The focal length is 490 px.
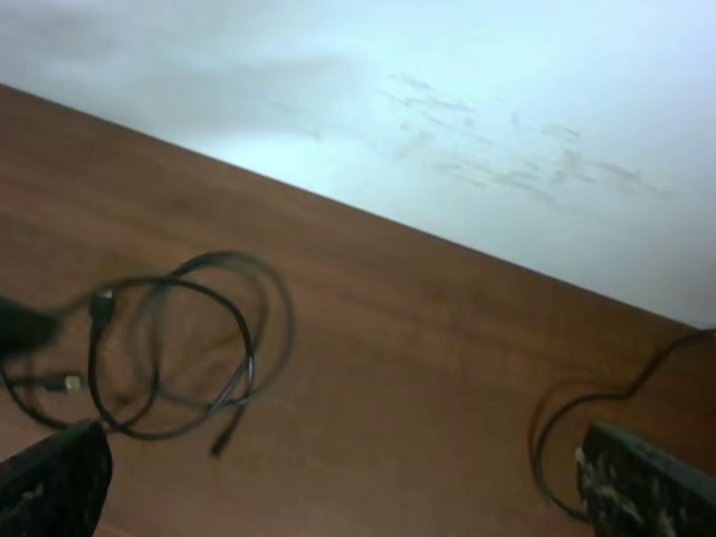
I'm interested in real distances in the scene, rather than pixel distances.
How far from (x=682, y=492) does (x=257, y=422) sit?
1.427 ft

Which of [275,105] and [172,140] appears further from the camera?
[172,140]

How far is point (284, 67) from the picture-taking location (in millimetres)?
416

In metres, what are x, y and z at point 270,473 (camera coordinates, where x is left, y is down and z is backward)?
(0.081, 0.190, -0.446)

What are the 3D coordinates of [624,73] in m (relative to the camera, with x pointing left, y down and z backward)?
(-0.184, -0.134, -0.335)

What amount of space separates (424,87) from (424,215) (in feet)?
0.609

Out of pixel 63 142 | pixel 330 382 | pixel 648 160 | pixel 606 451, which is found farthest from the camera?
pixel 63 142

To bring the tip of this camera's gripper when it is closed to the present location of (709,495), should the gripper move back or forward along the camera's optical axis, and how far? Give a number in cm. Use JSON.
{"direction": "back", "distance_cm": 3.0}

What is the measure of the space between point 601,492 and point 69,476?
0.094m

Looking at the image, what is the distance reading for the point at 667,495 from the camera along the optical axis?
0.232 feet

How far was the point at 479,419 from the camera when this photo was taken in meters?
0.503

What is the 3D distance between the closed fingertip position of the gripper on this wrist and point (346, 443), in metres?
0.399

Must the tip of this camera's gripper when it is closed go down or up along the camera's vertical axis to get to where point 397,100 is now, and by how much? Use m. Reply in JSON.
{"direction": "up", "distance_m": 0.178}

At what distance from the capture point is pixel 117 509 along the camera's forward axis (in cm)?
41.2

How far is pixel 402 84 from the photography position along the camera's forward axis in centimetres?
39.7

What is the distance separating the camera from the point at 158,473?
429mm

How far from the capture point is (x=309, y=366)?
0.494 meters

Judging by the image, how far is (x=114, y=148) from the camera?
21.81 inches

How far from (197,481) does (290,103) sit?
0.357m

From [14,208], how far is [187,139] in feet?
0.644

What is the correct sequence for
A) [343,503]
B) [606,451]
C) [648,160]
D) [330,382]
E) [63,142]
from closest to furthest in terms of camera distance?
[606,451] → [648,160] → [343,503] → [330,382] → [63,142]

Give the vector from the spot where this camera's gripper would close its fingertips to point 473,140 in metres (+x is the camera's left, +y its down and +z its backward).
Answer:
(-0.104, -0.147, -0.335)

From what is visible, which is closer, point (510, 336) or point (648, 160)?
point (648, 160)

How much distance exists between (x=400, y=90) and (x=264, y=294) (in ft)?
0.817

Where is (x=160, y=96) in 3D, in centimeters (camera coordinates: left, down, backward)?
(20.6, -18.0, -49.8)

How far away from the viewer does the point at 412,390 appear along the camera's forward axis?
50.3 centimetres

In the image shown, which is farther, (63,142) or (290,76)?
(63,142)
